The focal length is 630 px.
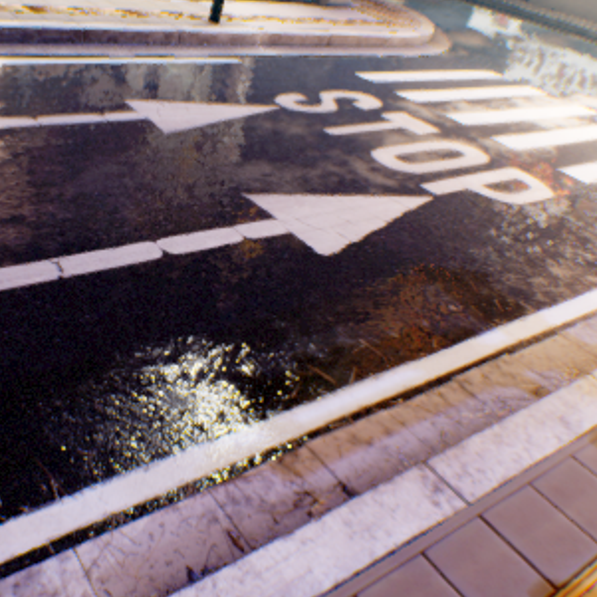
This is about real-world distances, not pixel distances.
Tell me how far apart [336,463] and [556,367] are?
176 cm

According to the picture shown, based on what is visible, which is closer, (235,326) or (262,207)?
(235,326)

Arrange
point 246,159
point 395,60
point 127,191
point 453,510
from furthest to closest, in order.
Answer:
point 395,60, point 246,159, point 127,191, point 453,510

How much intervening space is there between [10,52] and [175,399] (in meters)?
5.19

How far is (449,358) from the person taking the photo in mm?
3881

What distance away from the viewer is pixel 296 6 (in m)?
11.1

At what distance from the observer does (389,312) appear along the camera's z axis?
4100 mm

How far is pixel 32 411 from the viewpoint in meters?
2.62

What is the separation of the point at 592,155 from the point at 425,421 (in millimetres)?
5981

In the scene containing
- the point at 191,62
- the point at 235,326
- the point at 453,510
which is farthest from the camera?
the point at 191,62

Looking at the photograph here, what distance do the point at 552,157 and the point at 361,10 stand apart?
20.2 ft

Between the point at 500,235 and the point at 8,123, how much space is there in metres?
4.13

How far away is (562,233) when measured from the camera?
232 inches

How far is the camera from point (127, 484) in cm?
250

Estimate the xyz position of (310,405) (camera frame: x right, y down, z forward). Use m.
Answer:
(0.03, 0.51, 3.20)

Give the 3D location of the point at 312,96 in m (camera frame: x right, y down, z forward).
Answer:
(0.12, -2.41, 7.54)

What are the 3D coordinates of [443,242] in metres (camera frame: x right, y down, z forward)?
(1.04, -0.44, 5.12)

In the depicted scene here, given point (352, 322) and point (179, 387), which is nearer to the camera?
point (179, 387)

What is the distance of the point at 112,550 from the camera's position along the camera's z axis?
88.6 inches

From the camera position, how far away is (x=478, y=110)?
8.75 meters

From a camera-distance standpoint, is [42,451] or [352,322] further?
[352,322]

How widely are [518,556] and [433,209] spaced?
11.4 ft

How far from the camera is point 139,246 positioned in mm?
3900
